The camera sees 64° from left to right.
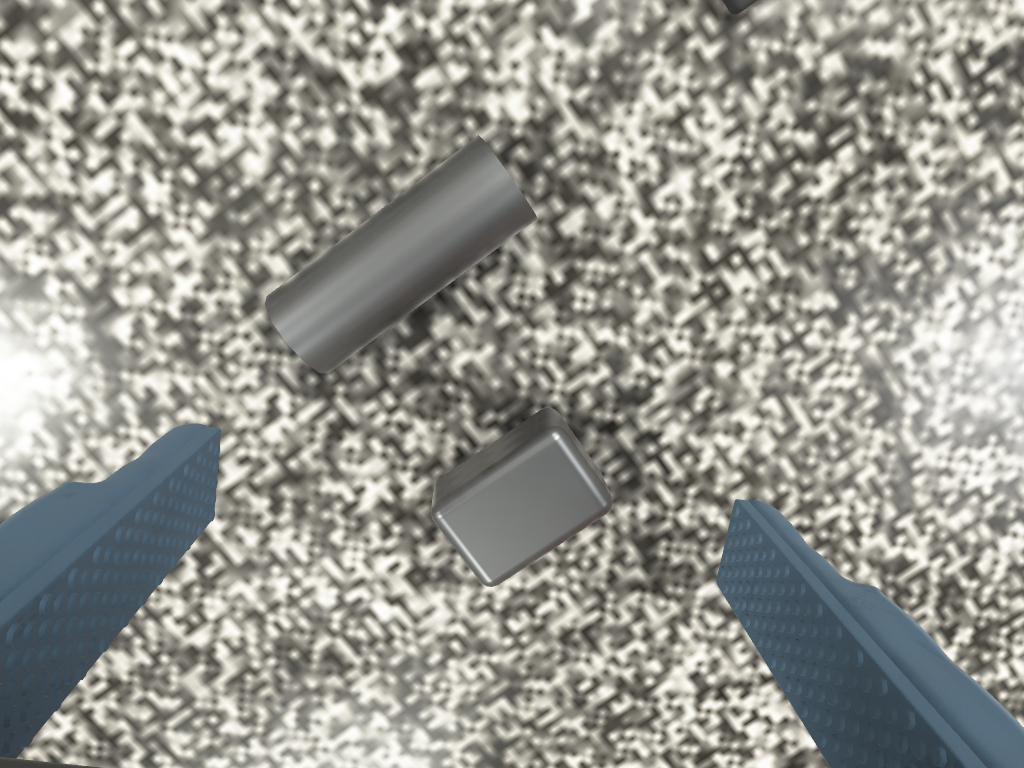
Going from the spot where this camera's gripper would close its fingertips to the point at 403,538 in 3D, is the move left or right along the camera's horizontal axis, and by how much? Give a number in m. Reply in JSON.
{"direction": "left", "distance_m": 0.024}

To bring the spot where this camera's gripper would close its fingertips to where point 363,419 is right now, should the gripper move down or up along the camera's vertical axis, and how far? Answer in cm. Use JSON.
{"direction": "up", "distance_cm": 2.1}

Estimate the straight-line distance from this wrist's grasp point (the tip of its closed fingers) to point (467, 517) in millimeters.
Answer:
14

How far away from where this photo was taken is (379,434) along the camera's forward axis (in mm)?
239

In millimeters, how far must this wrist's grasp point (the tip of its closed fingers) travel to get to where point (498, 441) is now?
33

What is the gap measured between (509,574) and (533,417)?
44mm

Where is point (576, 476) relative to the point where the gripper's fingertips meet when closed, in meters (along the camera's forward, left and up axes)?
(0.012, -0.026, 0.007)

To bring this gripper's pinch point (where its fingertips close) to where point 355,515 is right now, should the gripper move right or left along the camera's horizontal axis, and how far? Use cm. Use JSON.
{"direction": "left", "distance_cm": 3.8}

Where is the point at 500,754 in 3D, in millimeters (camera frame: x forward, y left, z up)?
(266, 4, -121)

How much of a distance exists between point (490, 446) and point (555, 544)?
3.4 centimetres

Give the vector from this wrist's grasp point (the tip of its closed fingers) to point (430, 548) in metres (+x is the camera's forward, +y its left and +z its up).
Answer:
(0.042, 0.016, -0.019)

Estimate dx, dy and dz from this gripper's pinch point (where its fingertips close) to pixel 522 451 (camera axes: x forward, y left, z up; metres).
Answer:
(0.011, -0.012, 0.013)

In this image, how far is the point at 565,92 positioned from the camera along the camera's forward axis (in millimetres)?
220

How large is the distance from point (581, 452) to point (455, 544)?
4.2 cm

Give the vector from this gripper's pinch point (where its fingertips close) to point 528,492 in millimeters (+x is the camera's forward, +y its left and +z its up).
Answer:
(12, -13, 2)

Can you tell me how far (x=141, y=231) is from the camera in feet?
0.732

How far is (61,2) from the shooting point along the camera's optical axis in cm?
20.9

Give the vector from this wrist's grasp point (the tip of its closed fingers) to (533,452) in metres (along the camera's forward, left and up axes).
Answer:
(0.010, -0.014, 0.013)

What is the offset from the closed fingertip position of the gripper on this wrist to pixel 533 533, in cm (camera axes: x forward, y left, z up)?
(1.5, -1.5, -0.9)

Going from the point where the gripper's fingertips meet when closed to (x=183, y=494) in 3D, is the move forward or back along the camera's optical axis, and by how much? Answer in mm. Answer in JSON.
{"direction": "back", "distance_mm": 31}
